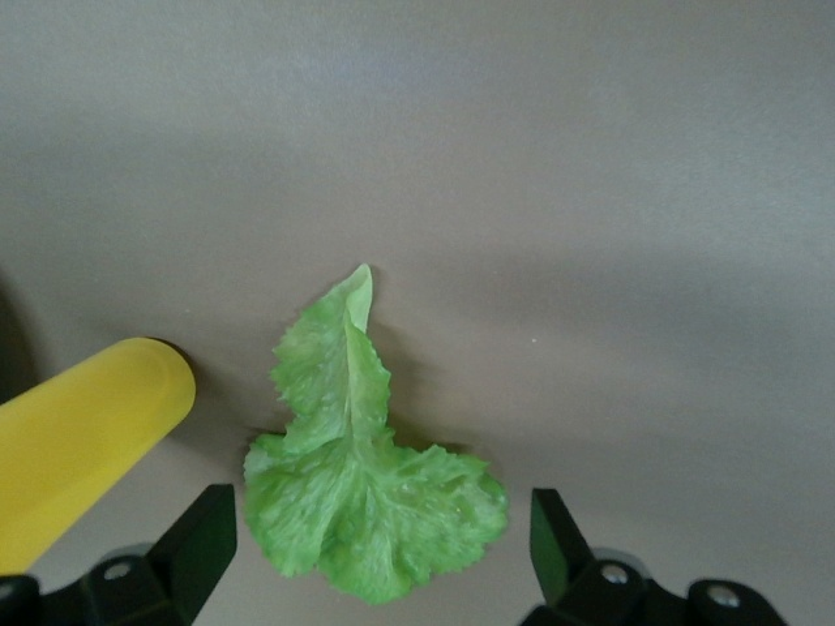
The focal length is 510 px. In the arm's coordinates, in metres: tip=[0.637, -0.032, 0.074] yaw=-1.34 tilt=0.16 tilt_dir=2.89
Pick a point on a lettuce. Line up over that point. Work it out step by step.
Lettuce: at (343, 502)
Spot straight below the gripper: (407, 402)
Offset right in the picture ≈ -0.031 m
Offset up in the picture ≈ -0.048 m
Picture right, in the arm's axes = (cos(yaw), sin(yaw)) = (cos(-1.34), sin(-1.34)) = (0.229, -0.973)
Picture up, in the arm's axes = (-sin(yaw), cos(yaw)) = (0.973, 0.229)
Move = offset right × picture right + offset up × picture up = -0.031 × (0.229, -0.973) + (-0.048) × (0.973, 0.229) = (-0.054, 0.019) m
New position = tip + move = (0.637, -0.032) + (-0.054, 0.019) = (0.583, -0.013) m
Distance to move = √((-0.054)² + 0.019²) = 0.057 m
Lined up already (within 0.02 m)? 0.057 ≥ 0.02, so no
